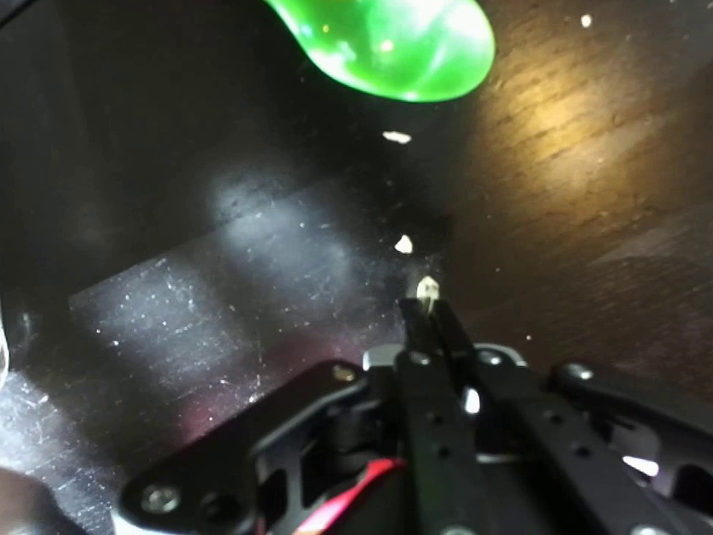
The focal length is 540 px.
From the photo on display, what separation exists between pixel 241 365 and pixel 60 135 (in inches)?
3.42

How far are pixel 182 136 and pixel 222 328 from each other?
61mm

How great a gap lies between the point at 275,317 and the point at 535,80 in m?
0.102

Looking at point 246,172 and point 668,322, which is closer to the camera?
point 246,172

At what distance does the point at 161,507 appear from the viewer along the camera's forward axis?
8.2 centimetres

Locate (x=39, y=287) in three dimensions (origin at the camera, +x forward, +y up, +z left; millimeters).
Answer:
(158, -6, 95)

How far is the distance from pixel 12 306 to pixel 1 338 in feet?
0.033

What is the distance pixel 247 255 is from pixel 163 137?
1.62 inches

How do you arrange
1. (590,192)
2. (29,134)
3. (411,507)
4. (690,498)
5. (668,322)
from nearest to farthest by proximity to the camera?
(411,507)
(690,498)
(29,134)
(590,192)
(668,322)

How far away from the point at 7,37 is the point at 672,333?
220 mm

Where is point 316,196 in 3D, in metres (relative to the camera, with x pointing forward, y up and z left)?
(0.158, 0.021, 0.012)

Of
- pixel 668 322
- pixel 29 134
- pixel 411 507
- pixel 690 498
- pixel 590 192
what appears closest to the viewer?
pixel 411 507

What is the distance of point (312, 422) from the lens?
0.105 metres

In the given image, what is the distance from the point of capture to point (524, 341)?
0.188m

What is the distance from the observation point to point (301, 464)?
0.348 ft

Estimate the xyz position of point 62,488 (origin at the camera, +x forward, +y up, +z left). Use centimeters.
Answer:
(19.0, -7.9, 10.6)

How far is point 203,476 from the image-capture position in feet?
0.289

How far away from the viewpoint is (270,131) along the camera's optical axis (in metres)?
0.148

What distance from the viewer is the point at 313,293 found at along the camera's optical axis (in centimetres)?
17.0

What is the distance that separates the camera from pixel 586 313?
0.610 ft

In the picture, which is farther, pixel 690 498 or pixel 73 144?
pixel 73 144

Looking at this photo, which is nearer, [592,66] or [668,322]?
[592,66]

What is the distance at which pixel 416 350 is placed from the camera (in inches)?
5.22
